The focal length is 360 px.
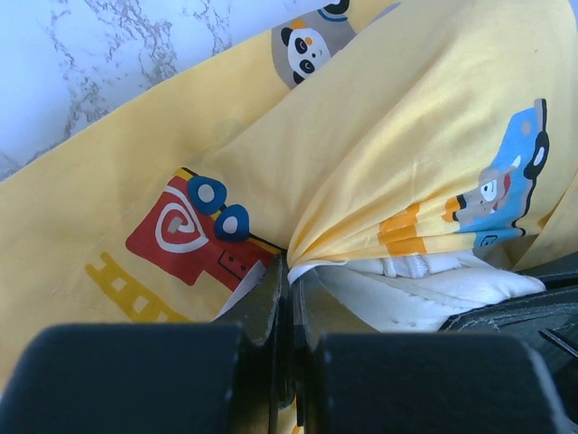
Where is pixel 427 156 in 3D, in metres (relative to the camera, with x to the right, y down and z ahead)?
(0.045, -0.021, 0.119)

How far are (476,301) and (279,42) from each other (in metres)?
0.149

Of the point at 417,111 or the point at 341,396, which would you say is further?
the point at 417,111

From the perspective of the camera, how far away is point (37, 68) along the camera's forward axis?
14.9 centimetres

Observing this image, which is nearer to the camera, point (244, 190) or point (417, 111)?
point (417, 111)

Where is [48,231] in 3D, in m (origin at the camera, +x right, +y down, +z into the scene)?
(-0.101, 0.005, 0.144)

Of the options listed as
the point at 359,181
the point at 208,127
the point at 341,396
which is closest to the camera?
the point at 341,396

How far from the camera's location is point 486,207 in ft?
0.434

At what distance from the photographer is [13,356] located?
0.455ft

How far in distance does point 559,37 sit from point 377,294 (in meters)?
0.123

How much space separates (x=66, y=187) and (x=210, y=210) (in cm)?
6.0

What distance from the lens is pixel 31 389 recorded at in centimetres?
3.2

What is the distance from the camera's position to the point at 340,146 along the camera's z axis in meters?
0.127

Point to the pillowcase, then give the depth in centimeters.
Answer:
(434,136), 11.9 centimeters

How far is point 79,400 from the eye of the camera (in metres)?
0.031

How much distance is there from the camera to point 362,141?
0.120 meters

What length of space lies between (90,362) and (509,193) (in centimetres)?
14.7

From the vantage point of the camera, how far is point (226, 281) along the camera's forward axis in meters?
0.146
